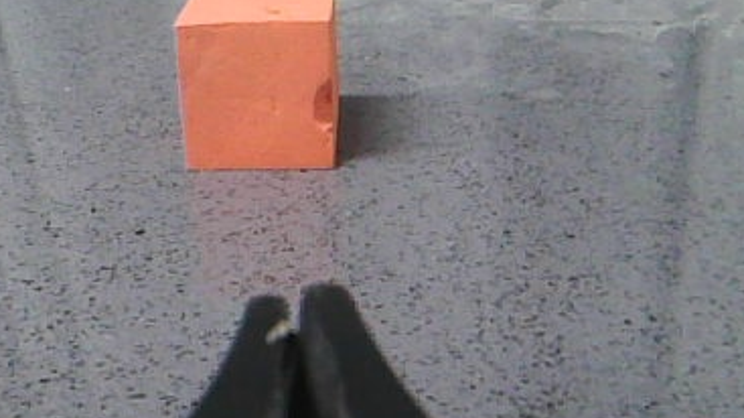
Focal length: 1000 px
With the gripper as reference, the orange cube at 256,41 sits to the left.
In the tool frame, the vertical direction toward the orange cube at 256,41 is down.
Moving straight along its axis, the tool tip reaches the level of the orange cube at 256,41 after 26.1 centimetres.
